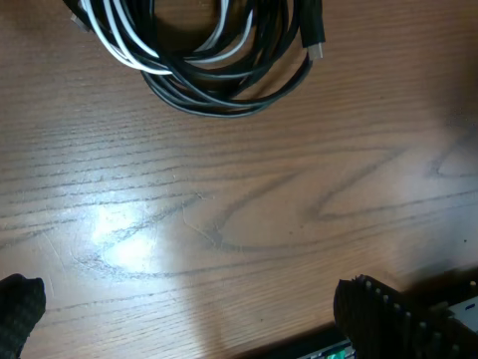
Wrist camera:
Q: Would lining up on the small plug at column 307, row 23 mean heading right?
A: yes
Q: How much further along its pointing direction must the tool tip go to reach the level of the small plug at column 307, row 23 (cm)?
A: 12.1 centimetres
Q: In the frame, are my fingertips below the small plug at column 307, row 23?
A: yes
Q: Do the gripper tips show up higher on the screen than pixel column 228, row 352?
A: yes
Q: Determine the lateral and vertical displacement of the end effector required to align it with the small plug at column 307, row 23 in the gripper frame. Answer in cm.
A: 6.2 centimetres to the right / 7.2 centimetres up
